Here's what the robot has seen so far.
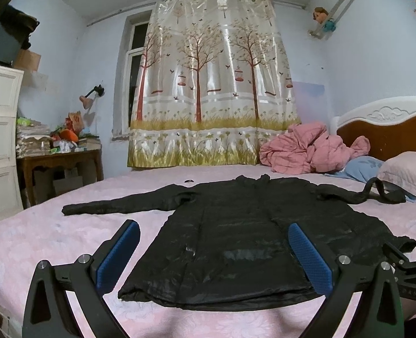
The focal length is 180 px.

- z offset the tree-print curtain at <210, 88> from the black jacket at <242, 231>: 1.1 m
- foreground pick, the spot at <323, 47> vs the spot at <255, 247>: the spot at <255, 247>
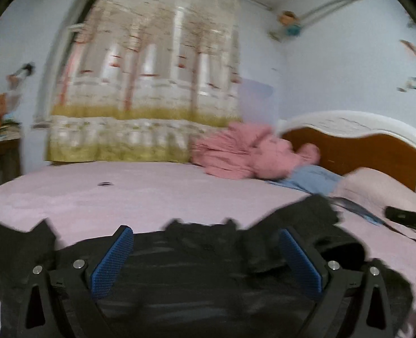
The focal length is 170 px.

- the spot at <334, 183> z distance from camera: 0.7 m
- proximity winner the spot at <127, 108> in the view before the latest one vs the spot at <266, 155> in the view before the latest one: the spot at <266, 155> in the view before the latest one
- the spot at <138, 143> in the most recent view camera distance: 1.2 m
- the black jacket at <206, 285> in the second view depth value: 0.2 m
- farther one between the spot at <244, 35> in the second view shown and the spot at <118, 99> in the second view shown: the spot at <244, 35> in the second view shown
